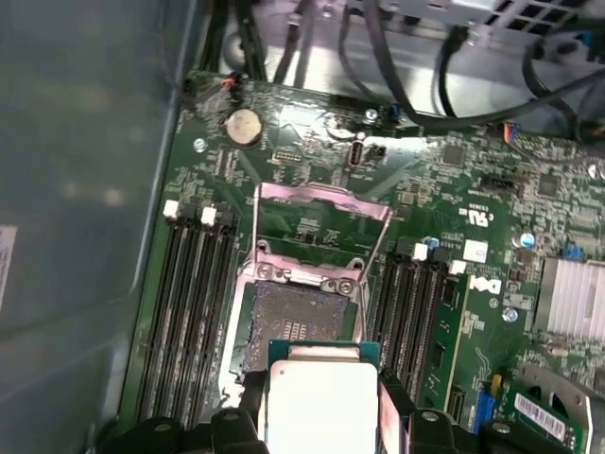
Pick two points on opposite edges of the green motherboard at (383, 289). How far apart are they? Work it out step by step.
Real span ~ 22.4 cm
Endpoints: (152, 248), (533, 317)
Apparent span = sqrt((533 - 152)**2 + (317 - 248)**2) = 387 px
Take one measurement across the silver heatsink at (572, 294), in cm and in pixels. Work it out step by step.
Real span ~ 4.1 cm
Endpoints: (569, 336), (575, 262)
Apparent span = sqrt((575 - 569)**2 + (336 - 262)**2) = 74 px
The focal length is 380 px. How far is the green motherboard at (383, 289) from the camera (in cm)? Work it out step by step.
Distance = focal length * real span / apparent span = 380 * 22.4 / 387 = 22.0 cm
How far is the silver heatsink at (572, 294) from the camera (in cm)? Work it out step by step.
Distance = focal length * real span / apparent span = 380 * 4.1 / 74 = 21.1 cm
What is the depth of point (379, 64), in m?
0.168
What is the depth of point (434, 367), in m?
0.200
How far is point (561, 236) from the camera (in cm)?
21.7
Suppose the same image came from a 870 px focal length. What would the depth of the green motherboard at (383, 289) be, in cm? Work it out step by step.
Distance = focal length * real span / apparent span = 870 * 22.4 / 387 = 50.4 cm
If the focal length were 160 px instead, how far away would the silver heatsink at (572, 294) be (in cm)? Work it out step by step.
Distance = focal length * real span / apparent span = 160 * 4.1 / 74 = 8.9 cm
